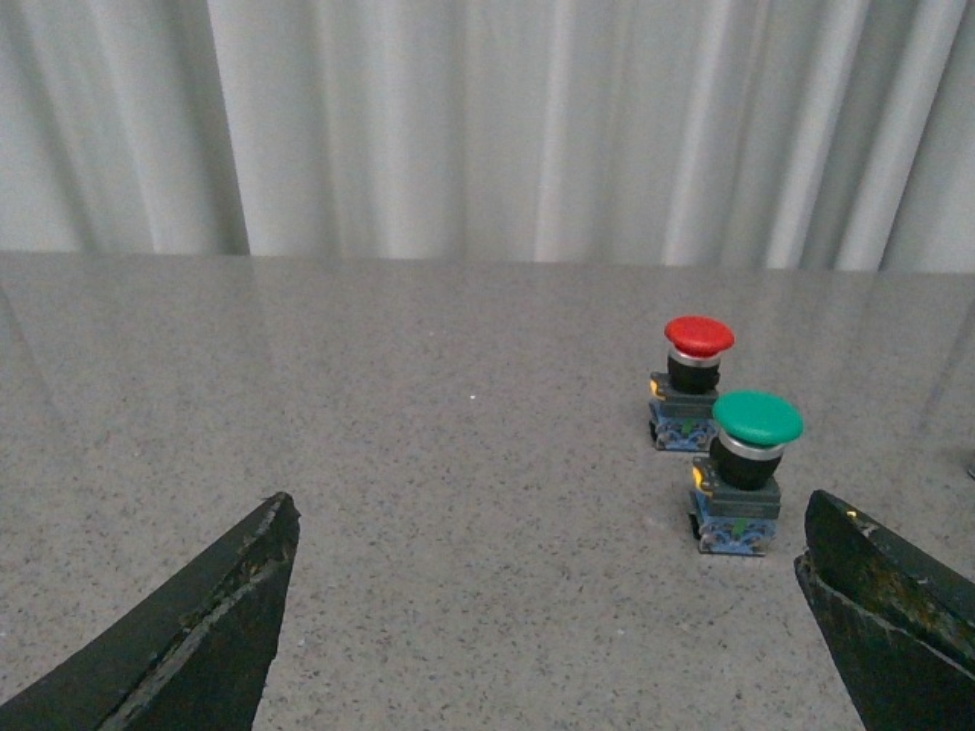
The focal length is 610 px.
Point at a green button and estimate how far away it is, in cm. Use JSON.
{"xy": [756, 418], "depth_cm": 26.5}
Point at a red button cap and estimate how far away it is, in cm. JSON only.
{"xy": [698, 335], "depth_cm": 33.6}
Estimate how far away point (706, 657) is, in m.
0.24
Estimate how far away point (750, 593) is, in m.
0.27
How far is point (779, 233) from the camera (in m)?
0.65
